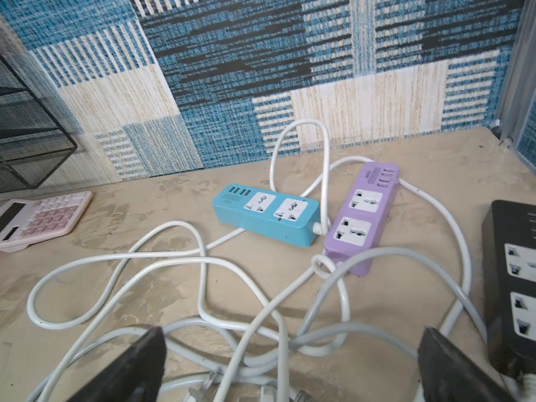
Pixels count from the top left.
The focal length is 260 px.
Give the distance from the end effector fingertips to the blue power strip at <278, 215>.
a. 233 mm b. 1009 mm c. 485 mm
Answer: a. 233 mm
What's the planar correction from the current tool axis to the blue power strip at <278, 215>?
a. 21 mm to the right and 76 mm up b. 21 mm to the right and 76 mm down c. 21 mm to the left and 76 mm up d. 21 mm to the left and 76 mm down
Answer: d. 21 mm to the left and 76 mm down
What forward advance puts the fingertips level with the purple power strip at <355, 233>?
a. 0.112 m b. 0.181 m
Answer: b. 0.181 m
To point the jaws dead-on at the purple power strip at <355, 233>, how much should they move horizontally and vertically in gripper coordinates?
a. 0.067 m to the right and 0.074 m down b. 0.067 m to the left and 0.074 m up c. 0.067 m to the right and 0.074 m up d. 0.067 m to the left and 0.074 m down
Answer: a. 0.067 m to the right and 0.074 m down
